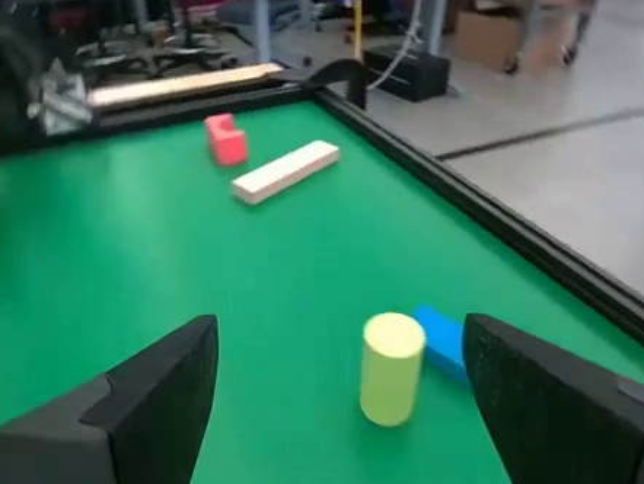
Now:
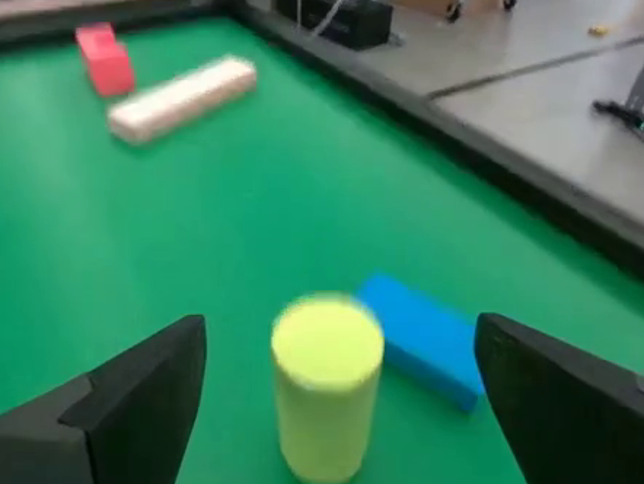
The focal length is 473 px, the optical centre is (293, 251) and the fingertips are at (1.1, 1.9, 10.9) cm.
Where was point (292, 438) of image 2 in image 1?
[366, 390]
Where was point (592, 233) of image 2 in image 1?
[599, 300]
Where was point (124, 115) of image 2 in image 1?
[243, 182]
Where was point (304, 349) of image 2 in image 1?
[381, 337]
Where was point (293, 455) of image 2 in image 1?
[365, 402]
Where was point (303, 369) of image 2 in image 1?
[379, 348]
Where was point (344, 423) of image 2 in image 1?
[400, 382]
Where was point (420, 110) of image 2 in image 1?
[464, 187]
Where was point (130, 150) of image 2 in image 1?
[246, 208]
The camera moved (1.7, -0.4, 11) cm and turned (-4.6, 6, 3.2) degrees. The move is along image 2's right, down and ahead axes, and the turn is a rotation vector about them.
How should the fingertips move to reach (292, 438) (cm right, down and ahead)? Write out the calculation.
Same point in image 1: (366, 390)
Lens distortion: small
Corrected for the turn = (366, 390) rotated by (4.6, -6, -3.2) degrees = (321, 346)
Shift in y = 346 − 438 = -92 px
Pixels from centre = 346 − 251 = 95 px
Depth = (focal length × move down − pixels from centre × move ahead) / shift = (473 × (-0.4) − 95 × 11) / (-92) = (-189.2 − 1045) / (-92) = -1234.2 / (-92) = 13.4 cm
Right of the camera = (x − centre x) × depth / focal length = (292 − 293) × 13.4 / 473 = 0.0 cm
Down from the camera = (y − centre y) × depth / focal length = (438 − 251) × 13.4 / 473 = 5.3 cm
From the fingertips = (right, down, depth) − fingertips = (0.0, 5.3, 13.4) − (1.1, 1.9, 10.9) = (-1.1, 3.4, 2.5) cm
Between the fingers? no
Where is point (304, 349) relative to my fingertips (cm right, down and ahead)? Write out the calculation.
Same point in image 1: (381, 337)
Lens distortion: small
Corrected for the turn = (381, 337) rotated by (4.6, -6, -3.2) degrees = (333, 294)
Shift in y = 294 − 349 = -55 px
Pixels from centre = 294 − 251 = 43 px
Depth = (focal length × move down − pixels from centre × move ahead) / shift = (473 × (-0.4) − 43 × 11) / (-55) = (-189.2 − 473) / (-55) = -662.2 / (-55) = 12.0 cm
Right of the camera = (x − centre x) × depth / focal length = (304 − 293) × 12.0 / 473 = 0.3 cm
Down from the camera = (y − centre y) × depth / focal length = (349 − 251) × 12.0 / 473 = 2.5 cm
From the fingertips = (right, down, depth) − fingertips = (0.3, 2.5, 12.0) − (1.1, 1.9, 10.9) = (-0.8, 0.6, 1.1) cm
Between the fingers? maybe
